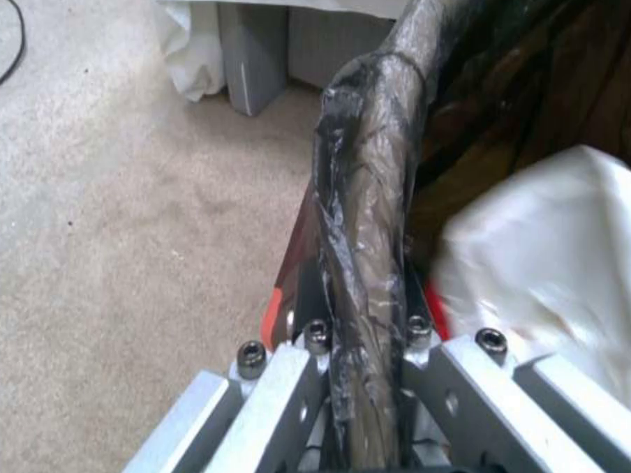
**Question:** Between the surface at (365, 207) and the surface at (153, 218), what's closest to the camera? Format: JSON
**Answer:** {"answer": "surface at (365, 207)"}

**Question:** Between the surface at (193, 63) and the surface at (58, 249), what's closest to the camera? Format: JSON
**Answer:** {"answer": "surface at (58, 249)"}

**Question:** Between the surface at (156, 322) and the surface at (537, 59), what's closest to the camera? Format: JSON
**Answer:** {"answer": "surface at (537, 59)"}

**Question:** Say whether the surface at (24, 66) is located less than 14 inches from the camera that shot this. Format: JSON
**Answer:** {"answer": false}

**Question:** How far do you reckon the surface at (365, 207) is from the surface at (193, 63) in inches? Format: JSON
**Answer:** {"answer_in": 22.1}

**Question:** I'm wondering how far the surface at (24, 66) is from the surface at (153, 218). Give it in inches. Format: JSON
**Answer:** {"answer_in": 18.8}

